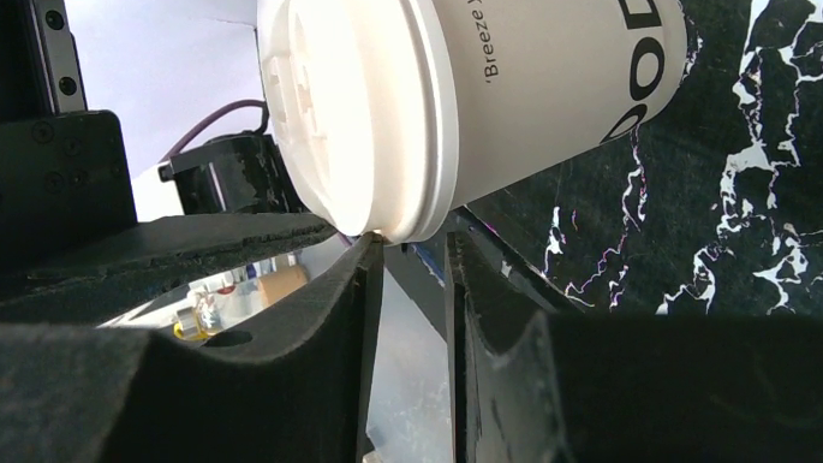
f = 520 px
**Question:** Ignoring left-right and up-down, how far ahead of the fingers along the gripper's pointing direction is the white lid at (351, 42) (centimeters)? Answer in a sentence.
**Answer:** Moving straight along its axis, the tool tip reaches the level of the white lid at (351, 42) after 1.3 cm.

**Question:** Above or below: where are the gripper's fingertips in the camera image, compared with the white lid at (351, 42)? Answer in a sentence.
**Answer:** In the camera image, the gripper's fingertips are below the white lid at (351, 42).

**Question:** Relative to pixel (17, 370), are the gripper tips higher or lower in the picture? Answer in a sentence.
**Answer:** In the picture, the gripper tips appear higher than pixel (17, 370).

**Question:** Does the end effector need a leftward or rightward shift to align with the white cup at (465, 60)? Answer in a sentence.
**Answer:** Compared with the jaws, the white cup at (465, 60) is off to the right.

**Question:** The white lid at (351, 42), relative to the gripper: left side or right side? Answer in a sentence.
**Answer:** From the hand's current position, the white lid at (351, 42) is to the left.

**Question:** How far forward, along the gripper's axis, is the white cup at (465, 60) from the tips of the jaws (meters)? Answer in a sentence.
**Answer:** The along-axis distance from the fingertips to the white cup at (465, 60) works out to 0.013 m.

